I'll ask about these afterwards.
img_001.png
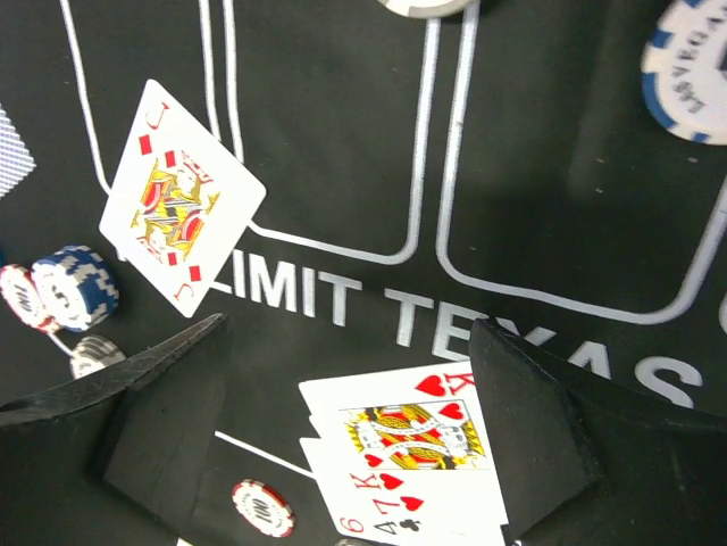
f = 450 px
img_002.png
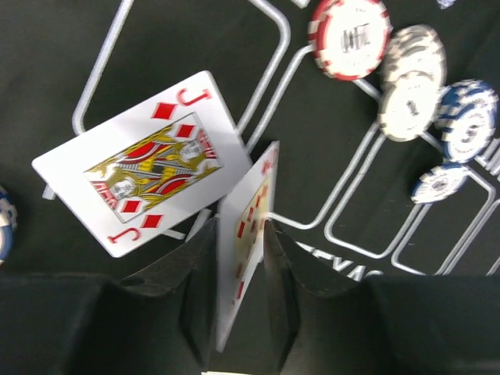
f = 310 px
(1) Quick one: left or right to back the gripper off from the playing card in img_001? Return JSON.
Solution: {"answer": "right"}
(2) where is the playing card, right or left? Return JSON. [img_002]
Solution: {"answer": "left"}
